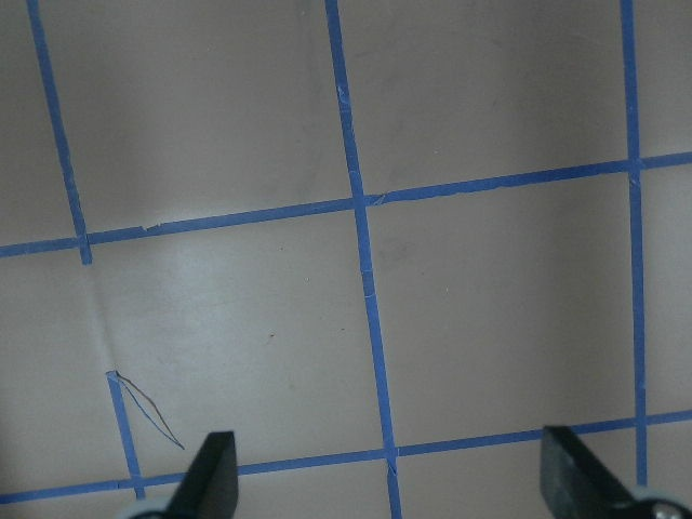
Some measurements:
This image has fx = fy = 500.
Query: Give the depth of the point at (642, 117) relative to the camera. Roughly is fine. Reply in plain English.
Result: The depth is 42 cm.
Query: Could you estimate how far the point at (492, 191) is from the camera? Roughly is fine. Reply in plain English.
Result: Around 44 cm.
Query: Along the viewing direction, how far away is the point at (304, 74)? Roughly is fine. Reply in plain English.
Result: Around 42 cm.
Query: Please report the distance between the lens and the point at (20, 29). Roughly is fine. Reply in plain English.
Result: Estimated at 41 cm.
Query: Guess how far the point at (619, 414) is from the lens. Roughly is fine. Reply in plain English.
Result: Roughly 47 cm.
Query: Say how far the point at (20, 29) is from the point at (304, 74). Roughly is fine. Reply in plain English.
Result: About 24 cm.
